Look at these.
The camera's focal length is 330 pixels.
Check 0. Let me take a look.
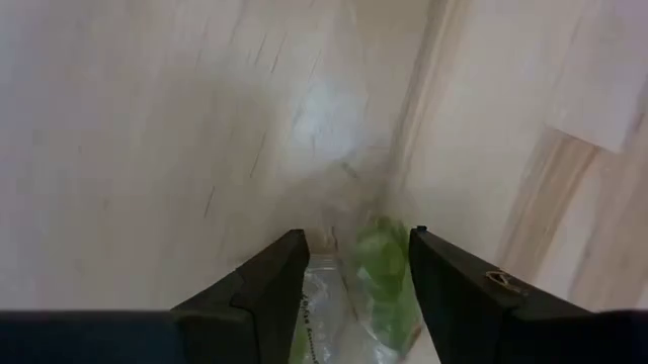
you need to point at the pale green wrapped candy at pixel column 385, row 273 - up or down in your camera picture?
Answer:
Down.
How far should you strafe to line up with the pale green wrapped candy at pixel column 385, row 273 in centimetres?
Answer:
Right 1.0 cm.
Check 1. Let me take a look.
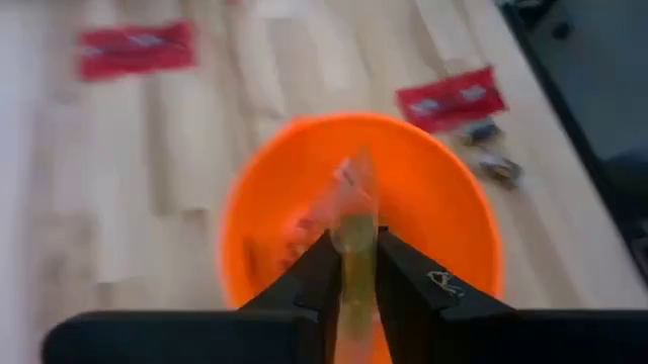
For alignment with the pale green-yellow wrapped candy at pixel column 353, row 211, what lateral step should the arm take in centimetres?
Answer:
Left 0.2 cm.
